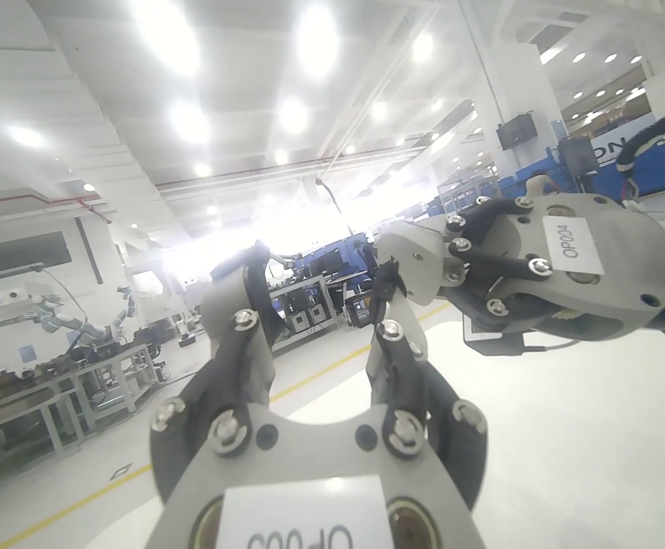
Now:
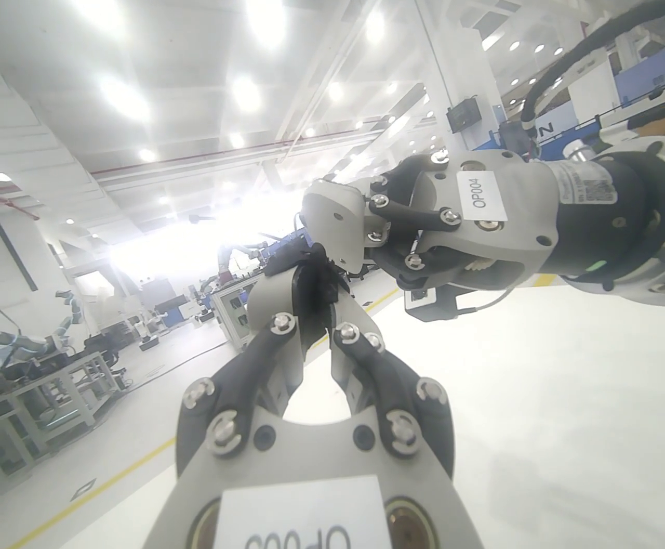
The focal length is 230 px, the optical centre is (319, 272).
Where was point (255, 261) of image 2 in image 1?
[289, 271]
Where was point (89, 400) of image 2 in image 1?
[133, 387]
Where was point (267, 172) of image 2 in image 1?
[306, 187]
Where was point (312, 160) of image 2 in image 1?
[351, 176]
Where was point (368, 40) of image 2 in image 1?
[414, 61]
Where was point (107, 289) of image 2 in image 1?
[157, 287]
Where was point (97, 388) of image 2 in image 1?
[140, 378]
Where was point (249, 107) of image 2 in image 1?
[295, 128]
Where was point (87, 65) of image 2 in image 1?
[163, 95]
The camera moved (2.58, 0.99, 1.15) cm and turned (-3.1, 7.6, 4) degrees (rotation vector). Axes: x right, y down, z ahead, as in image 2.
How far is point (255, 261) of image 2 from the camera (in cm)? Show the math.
In image 1: (289, 271)
Lens distortion: small
With the camera's turn undone = (289, 271) rotated by (3.1, -7.6, -4) degrees = (257, 262)
Shift in x = 257 − 255 = 2 px, too small to triangulate
Depth ≈ 412.9 cm
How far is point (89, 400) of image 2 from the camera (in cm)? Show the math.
In image 1: (133, 387)
Lens distortion: small
With the camera's turn undone = (133, 387) rotated by (3.1, -7.6, -4) degrees = (92, 400)
Shift in x = 92 − 89 = 3 px, too small to triangulate
Depth ≈ 309.7 cm
